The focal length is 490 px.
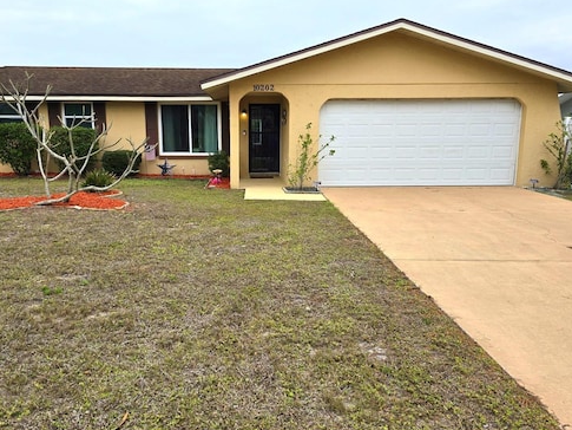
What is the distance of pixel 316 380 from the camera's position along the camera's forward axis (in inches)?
120

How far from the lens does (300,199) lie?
11.0 m

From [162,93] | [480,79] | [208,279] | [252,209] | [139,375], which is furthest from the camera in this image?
[162,93]

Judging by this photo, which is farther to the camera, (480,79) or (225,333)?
(480,79)

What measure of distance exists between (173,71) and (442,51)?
410 inches

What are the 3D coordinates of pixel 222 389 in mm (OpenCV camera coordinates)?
(-389, 1058, 2922)

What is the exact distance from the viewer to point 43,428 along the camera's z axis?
8.10ft

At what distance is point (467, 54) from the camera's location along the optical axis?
1256cm

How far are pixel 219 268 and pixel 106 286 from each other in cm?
125

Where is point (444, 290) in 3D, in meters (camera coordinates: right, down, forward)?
(1.58, 0.75, 4.98)

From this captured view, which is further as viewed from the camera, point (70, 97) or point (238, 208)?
point (70, 97)

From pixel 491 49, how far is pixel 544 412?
1090 cm

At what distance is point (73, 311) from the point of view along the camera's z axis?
406 centimetres

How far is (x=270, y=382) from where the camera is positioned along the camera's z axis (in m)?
3.03

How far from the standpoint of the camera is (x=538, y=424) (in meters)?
2.71

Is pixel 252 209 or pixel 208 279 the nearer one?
pixel 208 279

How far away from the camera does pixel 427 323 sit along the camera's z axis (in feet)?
13.4

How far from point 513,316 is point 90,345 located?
3.49 m

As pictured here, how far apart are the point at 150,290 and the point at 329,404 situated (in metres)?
2.45

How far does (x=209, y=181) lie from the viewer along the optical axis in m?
14.2

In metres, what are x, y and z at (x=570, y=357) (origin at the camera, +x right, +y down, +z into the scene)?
(2.00, 1.00, 3.55)

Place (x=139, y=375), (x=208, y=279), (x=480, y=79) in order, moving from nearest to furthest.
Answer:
(x=139, y=375) → (x=208, y=279) → (x=480, y=79)

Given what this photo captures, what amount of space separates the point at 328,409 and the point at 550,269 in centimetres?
410
